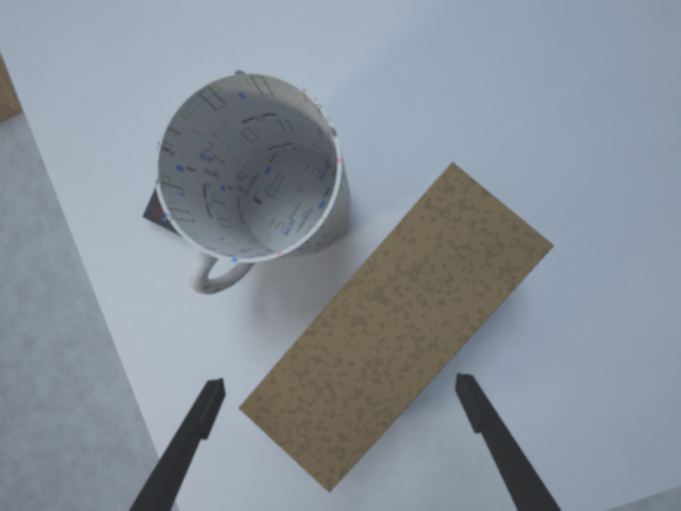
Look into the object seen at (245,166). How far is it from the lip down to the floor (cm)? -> Approx. 10.5 cm.
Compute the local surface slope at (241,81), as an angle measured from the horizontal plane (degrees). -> Approx. 90 degrees.
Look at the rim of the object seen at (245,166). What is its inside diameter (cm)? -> Approx. 8.8 cm.
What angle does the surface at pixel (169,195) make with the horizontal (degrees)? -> Approx. 89 degrees.
